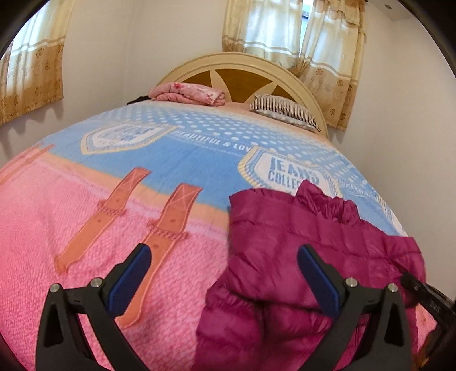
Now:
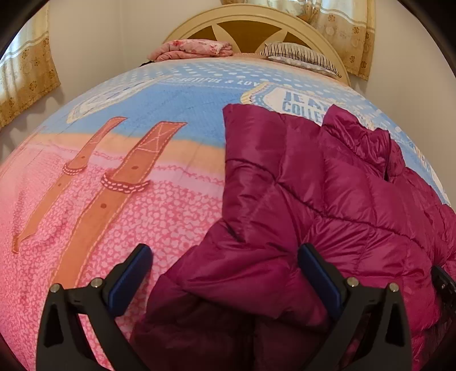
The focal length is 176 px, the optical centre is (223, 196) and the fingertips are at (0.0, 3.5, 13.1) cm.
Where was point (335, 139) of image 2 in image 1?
[303, 207]
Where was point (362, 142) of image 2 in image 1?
[322, 208]
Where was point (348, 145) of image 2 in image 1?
[312, 211]
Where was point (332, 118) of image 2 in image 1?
[303, 190]
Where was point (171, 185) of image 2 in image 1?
[204, 237]
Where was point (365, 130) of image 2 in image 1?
[326, 199]
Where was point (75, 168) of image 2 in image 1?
[113, 209]
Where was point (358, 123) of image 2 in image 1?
[321, 194]
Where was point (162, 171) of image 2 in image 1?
[194, 226]
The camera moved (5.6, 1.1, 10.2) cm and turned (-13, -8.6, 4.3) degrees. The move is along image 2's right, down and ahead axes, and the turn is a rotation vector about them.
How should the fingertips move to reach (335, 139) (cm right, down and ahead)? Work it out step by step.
Same point in image 1: (303, 207)
Lens distortion: too large to triangulate
Estimated depth ≈ 18.1 cm
Right of the camera ≈ 14.2 cm
Down from the camera ≈ -7.2 cm
Offset = (right, down, depth) - fingertips = (14.2, -7.2, 18.1) - (0.0, 3.5, 13.1) = (14.2, -10.7, 5.0) cm
Would the fingertips close on that exact spot? no
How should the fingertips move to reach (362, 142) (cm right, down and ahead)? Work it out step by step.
Same point in image 1: (322, 208)
Lens distortion: too large to triangulate
Estimated depth ≈ 17.2 cm
Right of the camera ≈ 18.7 cm
Down from the camera ≈ -7.2 cm
Offset = (right, down, depth) - fingertips = (18.7, -7.2, 17.2) - (0.0, 3.5, 13.1) = (18.7, -10.7, 4.1) cm
Would the fingertips close on that exact spot? no
